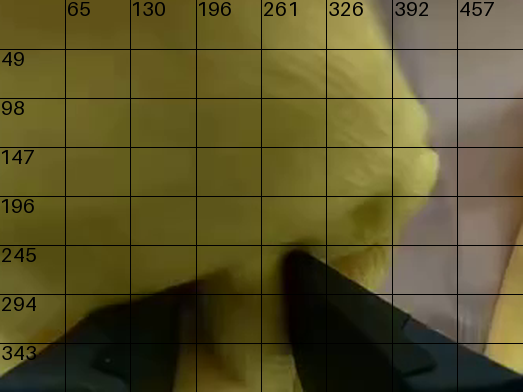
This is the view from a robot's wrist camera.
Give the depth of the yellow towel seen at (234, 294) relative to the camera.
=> 3.7 inches
